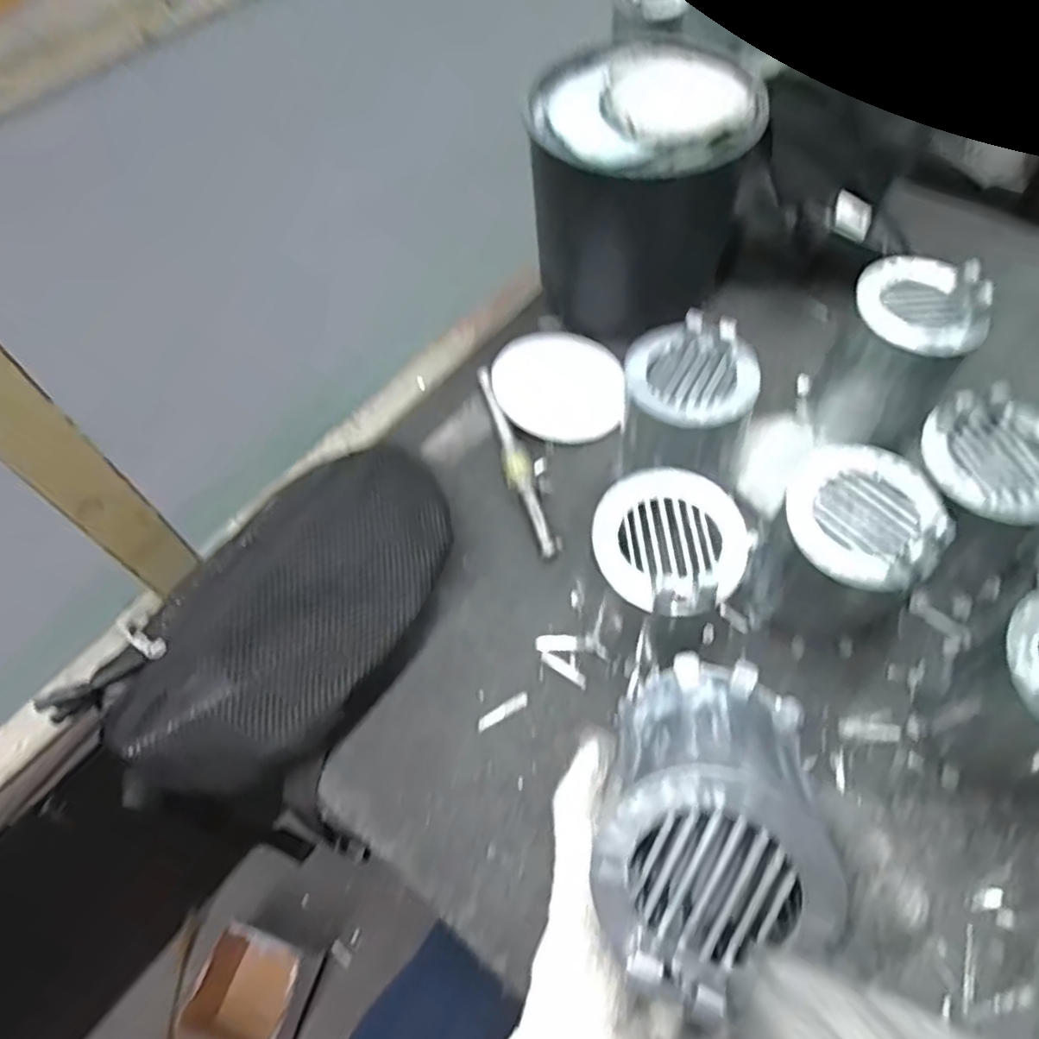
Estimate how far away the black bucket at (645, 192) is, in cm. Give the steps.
Edge pixels: (629, 41), (629, 343)
Real span ≈ 25.9 cm
Span in the image = 343 − 41 = 302 px
Focal length ≈ 670 px
Distance = focal length × real span ÷ span in the image = 670 × 25.9 ÷ 302 = 57.5 cm
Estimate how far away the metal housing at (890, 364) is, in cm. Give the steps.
Edge pixels: (941, 259), (863, 444)
Real span ≈ 15.2 cm
Span in the image = √((941 − 863)² + (444 − 259)²) = 201 px
Distance = focal length × real span ÷ span in the image = 670 × 15.2 ÷ 201 = 50.7 cm
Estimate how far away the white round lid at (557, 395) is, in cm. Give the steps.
Edge pixels: (491, 388), (624, 388)
Real span ≈ 11.7 cm
Span in the image = 624 − 491 = 133 px
Distance = focal length × real span ÷ span in the image = 670 × 11.7 ÷ 133 = 58.9 cm
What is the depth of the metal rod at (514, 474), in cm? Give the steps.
Edge pixels: (488, 372), (541, 556)
Real span ≈ 15.4 cm
Span in the image = √((541 − 488)² + (556 − 372)²) = 191 px
Distance = focal length × real span ÷ span in the image = 670 × 15.4 ÷ 191 = 54.0 cm
